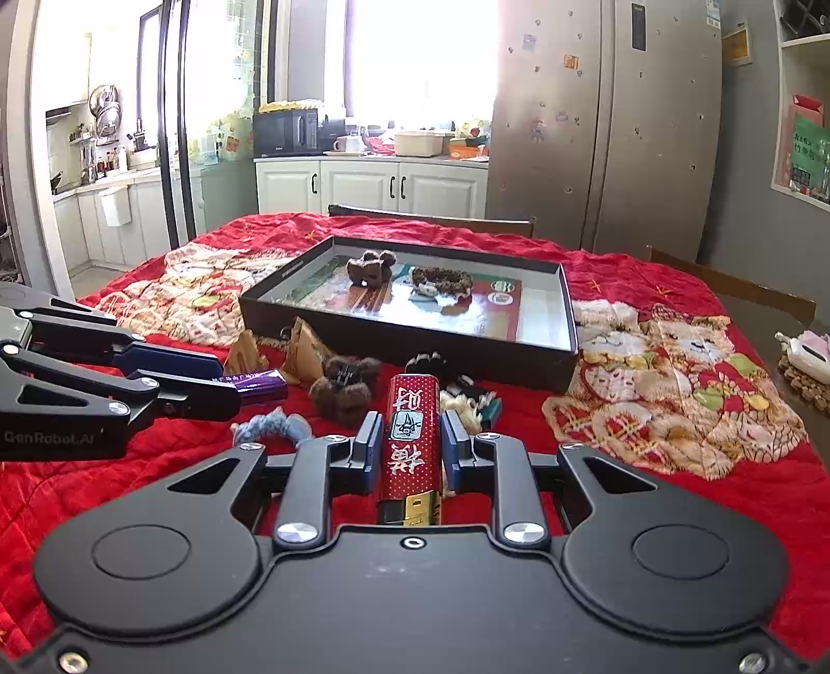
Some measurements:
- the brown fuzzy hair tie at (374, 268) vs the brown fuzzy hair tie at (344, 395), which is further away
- the brown fuzzy hair tie at (374, 268)
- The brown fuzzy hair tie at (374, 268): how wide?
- 5.5 centimeters
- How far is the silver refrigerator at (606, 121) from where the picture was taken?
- 114.0 centimeters
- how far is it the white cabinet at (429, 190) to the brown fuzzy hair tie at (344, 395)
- 172.4 centimeters
